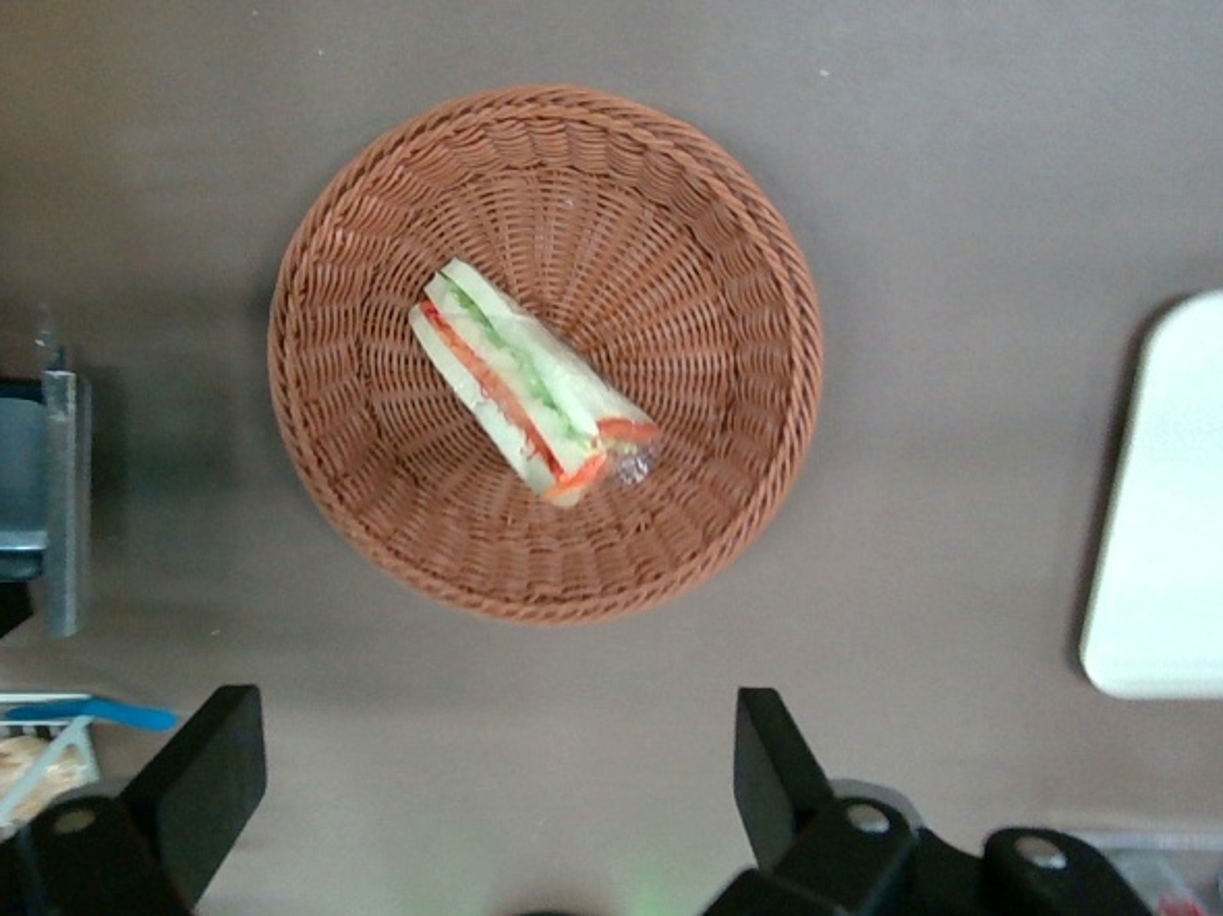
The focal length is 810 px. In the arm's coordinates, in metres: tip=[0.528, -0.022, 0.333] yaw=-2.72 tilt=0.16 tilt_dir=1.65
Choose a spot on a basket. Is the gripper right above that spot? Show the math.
Basket: pixel (589, 202)
Spot straight below the gripper: (560, 409)
Offset right in the image ≈ 0.012 m
Offset up in the image ≈ 0.089 m
Image right, in the arm's axes = (cos(yaw), sin(yaw)) = (cos(-2.72), sin(-2.72)) = (-0.912, -0.409)
Image up, in the arm's axes = (-sin(yaw), cos(yaw)) = (0.409, -0.912)
Move = offset right · image right + offset up · image up = 0.012 · (-0.912, -0.409) + 0.089 · (0.409, -0.912) = (0.025, -0.086) m
New position = tip + move = (0.528, -0.022) + (0.025, -0.086) = (0.553, -0.108) m
Distance to move = √(0.025² + (-0.086)²) = 0.090 m
Lined up (within 0.02 m)? 0.090 ≥ 0.02, so no
